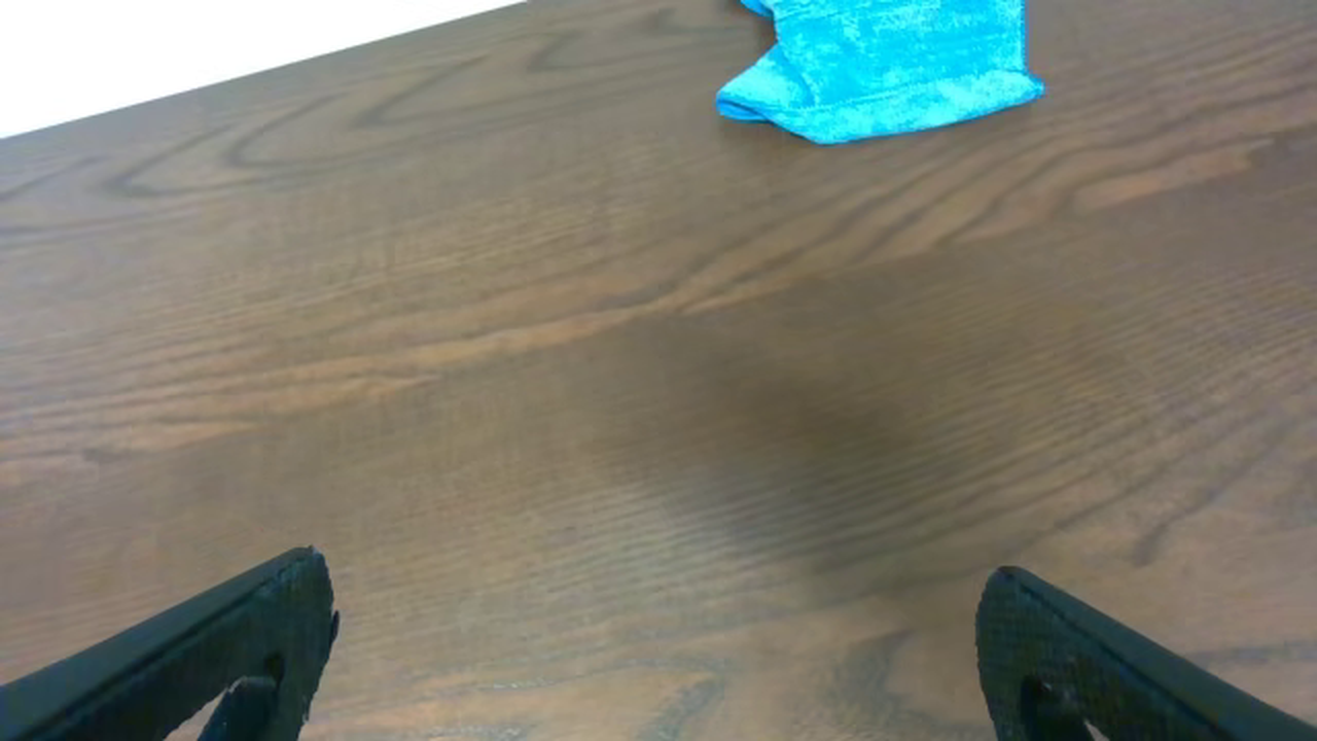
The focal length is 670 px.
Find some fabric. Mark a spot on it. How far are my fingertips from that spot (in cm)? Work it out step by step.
Where the fingertips would meet: at (651, 612), depth ≈ 9.5 cm
Fabric: at (879, 68), depth ≈ 41.8 cm
Forward = object depth − fingertip depth = 41.8 − 9.5 = 32.3 cm
Right of the fingertips ≈ 14.3 cm
Down from the fingertips ≈ -22.3 cm
Distance = √(forward² + right² + down²) = √(32.3² + 14.3² + (-22.3)²) = 41.8 cm
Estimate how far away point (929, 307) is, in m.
0.35
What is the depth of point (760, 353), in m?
0.35
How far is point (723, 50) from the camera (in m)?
0.48
